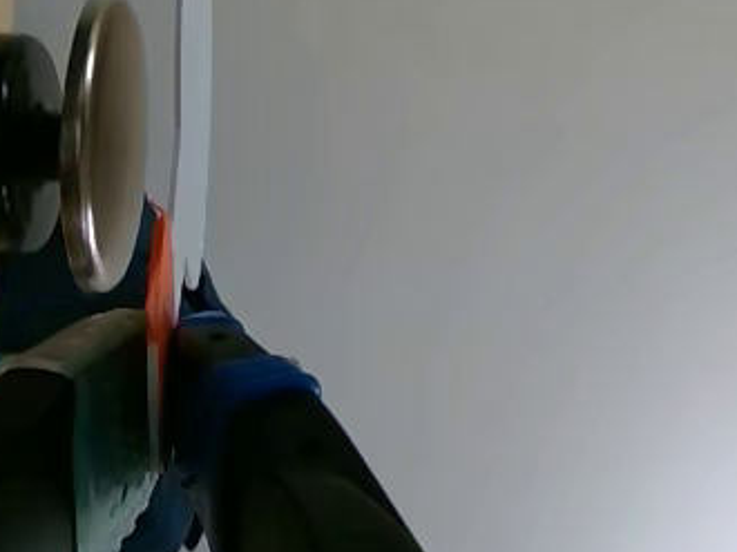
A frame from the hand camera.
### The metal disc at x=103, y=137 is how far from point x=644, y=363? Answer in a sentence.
The segment joining point x=644, y=363 and the metal disc at x=103, y=137 has a length of 115.0 cm.

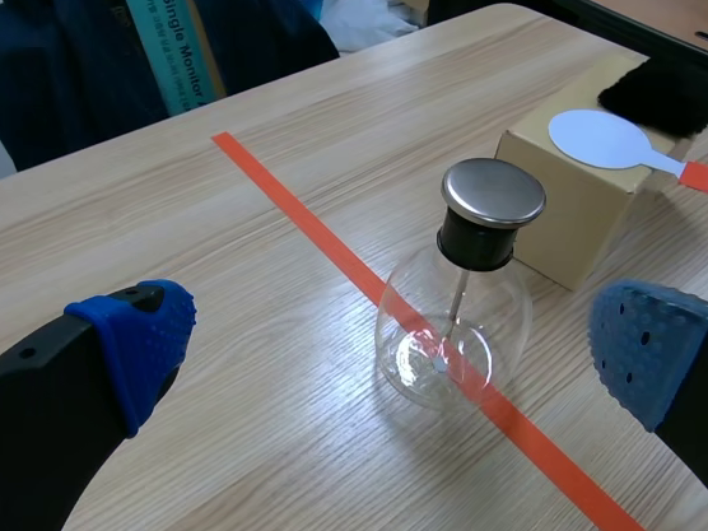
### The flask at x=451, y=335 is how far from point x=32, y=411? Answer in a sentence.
The segment joining point x=32, y=411 and the flask at x=451, y=335 has a length of 24.1 cm.

